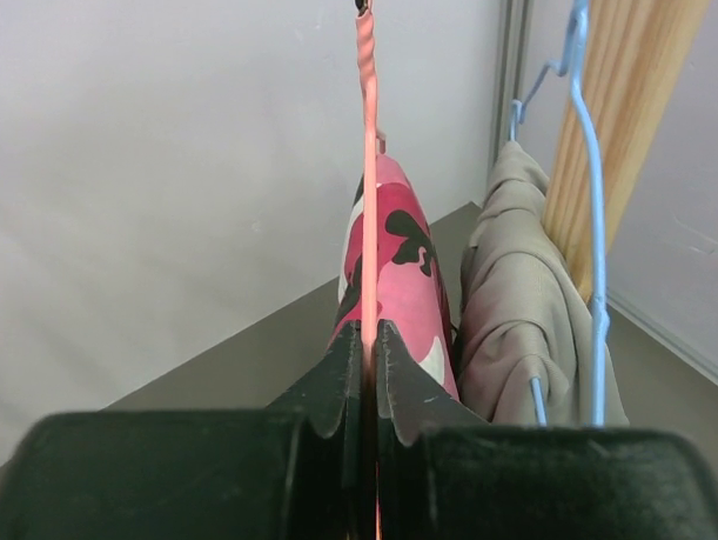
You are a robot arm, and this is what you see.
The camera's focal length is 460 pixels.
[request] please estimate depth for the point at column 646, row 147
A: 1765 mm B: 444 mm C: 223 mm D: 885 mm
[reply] C
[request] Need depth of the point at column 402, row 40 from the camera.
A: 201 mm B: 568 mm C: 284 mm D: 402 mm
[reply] B
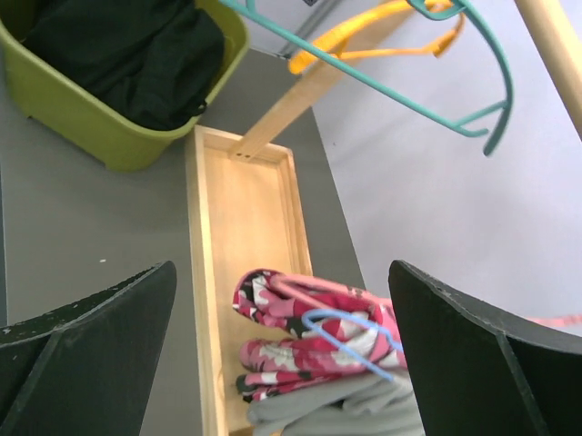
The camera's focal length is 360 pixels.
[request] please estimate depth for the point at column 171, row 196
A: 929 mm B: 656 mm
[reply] B
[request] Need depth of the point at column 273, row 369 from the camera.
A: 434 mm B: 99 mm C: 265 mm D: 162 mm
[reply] A
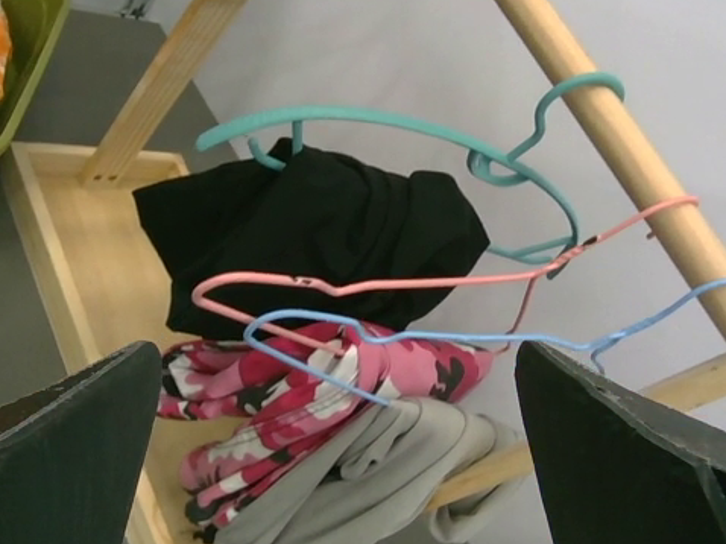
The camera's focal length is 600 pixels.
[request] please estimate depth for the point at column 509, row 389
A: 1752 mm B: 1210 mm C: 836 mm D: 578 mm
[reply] C
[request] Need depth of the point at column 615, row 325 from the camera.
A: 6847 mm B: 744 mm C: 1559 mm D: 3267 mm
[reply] B
